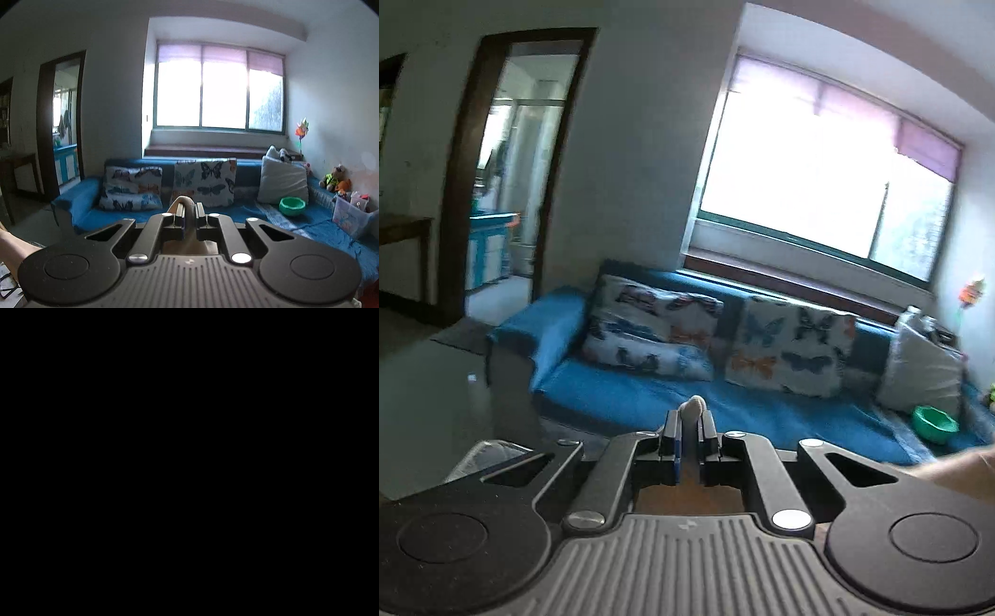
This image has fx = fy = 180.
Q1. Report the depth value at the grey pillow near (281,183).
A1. About 163 centimeters.

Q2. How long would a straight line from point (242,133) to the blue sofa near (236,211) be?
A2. About 129 centimeters, straight-line.

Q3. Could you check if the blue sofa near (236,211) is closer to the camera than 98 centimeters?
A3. no

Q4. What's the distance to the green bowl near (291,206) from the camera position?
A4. That's 141 centimeters.

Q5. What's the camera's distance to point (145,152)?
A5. 201 centimeters from the camera.

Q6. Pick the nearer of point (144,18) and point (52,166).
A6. Point (144,18), it seems.

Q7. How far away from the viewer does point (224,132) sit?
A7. Looks like 240 centimeters.

